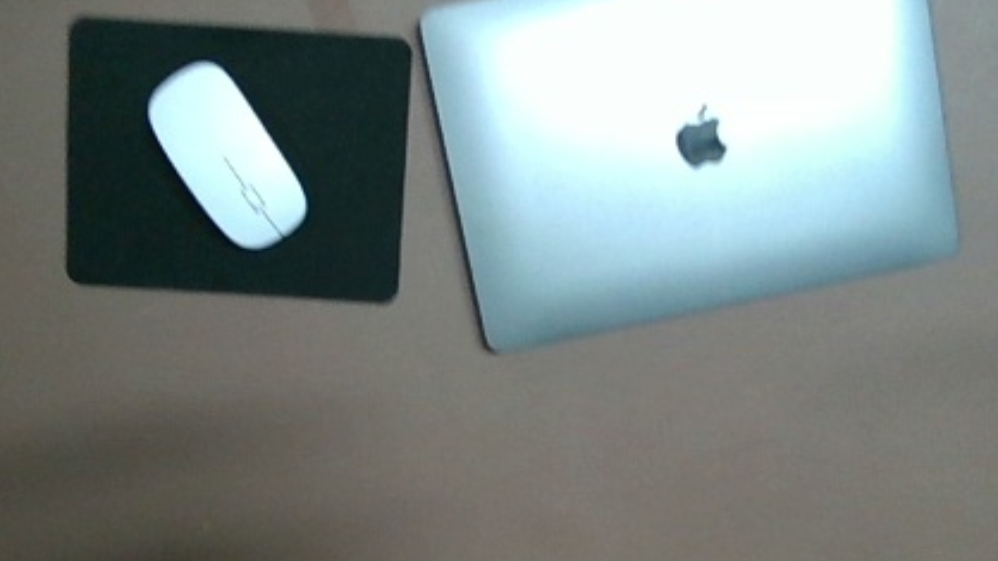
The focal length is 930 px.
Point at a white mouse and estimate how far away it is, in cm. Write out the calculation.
Pixel: (213, 137)
Edge pixels: (171, 74), (279, 240)
Span in pixels = √((279 − 171)² + (240 − 74)²) = 198 px
Real span ≈ 11.5 cm
Distance = focal length × real span ÷ span in pixels = 930 × 11.5 ÷ 198 = 54.0 cm
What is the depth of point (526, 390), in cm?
59.0
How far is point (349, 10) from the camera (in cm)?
55.2
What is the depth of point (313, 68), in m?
0.556
